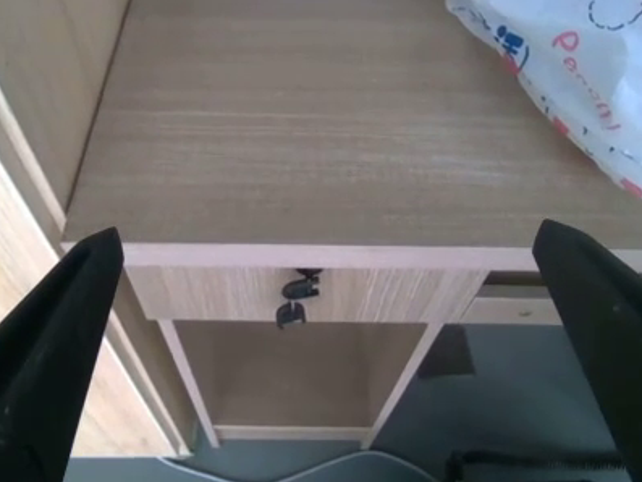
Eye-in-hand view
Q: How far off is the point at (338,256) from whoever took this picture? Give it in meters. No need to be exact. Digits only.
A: 0.36
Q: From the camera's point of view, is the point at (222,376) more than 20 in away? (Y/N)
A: Y.
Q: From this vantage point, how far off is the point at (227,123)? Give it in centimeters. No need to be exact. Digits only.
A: 41
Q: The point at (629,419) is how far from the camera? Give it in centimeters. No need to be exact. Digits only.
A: 10
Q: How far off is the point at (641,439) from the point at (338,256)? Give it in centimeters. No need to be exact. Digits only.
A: 27
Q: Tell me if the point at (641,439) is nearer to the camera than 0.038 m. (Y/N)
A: N.
